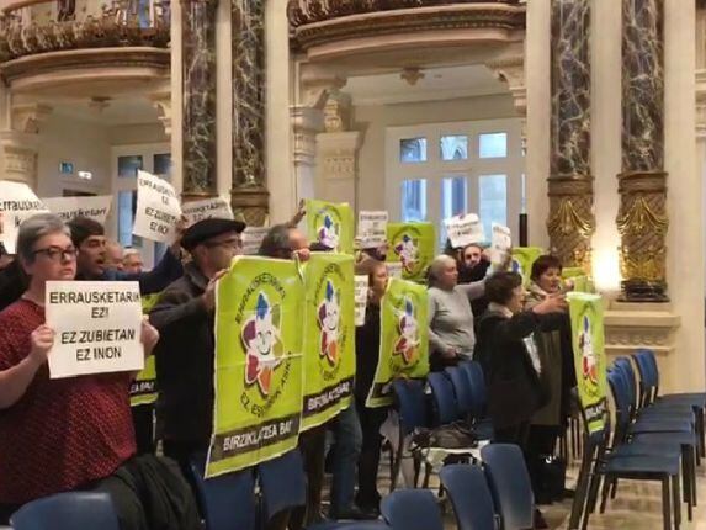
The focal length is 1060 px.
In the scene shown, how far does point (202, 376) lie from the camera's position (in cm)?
405

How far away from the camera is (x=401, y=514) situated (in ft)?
11.3

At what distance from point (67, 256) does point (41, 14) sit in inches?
476

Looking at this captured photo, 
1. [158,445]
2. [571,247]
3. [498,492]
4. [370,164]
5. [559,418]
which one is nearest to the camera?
[498,492]

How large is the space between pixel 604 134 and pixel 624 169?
1.49ft

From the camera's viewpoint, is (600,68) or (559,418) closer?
(559,418)

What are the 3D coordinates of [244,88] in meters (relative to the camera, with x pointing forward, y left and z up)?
(12.54, 1.29, 2.10)

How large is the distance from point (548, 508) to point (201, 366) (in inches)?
143

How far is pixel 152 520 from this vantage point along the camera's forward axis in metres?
3.34

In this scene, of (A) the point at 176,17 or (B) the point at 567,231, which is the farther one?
(A) the point at 176,17

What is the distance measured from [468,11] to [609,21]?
1.46 m

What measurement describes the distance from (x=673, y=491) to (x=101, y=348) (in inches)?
161

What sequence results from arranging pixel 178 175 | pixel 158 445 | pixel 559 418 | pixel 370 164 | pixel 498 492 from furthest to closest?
pixel 370 164 → pixel 178 175 → pixel 559 418 → pixel 158 445 → pixel 498 492

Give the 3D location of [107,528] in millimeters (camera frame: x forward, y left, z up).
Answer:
(3076, 717, -770)

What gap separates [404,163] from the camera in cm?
1661

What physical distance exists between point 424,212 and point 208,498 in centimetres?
1296

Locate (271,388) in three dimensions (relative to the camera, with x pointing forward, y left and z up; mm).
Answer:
(4112, 317, -483)

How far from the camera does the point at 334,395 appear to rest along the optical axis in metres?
5.03

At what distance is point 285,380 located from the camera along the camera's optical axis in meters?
4.23

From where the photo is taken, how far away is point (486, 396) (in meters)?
6.98

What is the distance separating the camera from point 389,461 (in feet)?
25.7

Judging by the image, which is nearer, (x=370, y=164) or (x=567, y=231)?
(x=567, y=231)

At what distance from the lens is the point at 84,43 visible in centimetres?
1365
